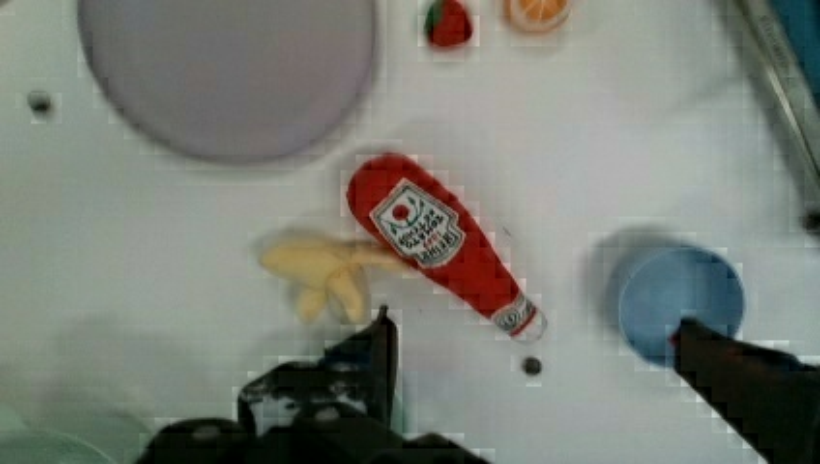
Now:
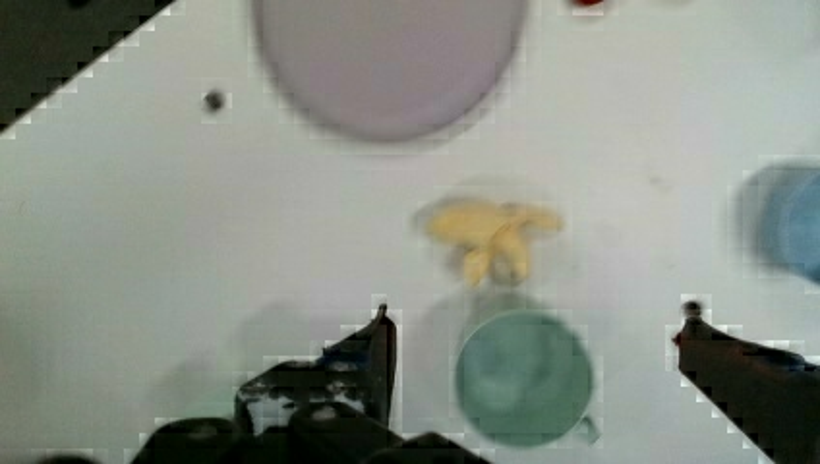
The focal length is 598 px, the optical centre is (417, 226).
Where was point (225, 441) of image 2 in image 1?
on the gripper
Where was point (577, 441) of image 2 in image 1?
hidden
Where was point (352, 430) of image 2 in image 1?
on the gripper
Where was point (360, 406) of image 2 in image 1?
on the gripper
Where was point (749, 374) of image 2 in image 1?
on the gripper
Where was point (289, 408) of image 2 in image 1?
on the gripper
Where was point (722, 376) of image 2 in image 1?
on the gripper
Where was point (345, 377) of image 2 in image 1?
on the gripper
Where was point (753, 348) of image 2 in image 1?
on the gripper
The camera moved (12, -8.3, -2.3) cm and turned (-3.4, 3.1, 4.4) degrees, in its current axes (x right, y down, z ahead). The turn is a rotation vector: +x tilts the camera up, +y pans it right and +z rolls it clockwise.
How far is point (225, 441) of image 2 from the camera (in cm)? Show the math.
Match in image 1: it moves with the camera, so can't triangulate
Depth ≈ 9.4 cm
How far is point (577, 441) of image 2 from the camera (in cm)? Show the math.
Match in image 1: hidden, so can't triangulate
Depth ≈ 55.5 cm
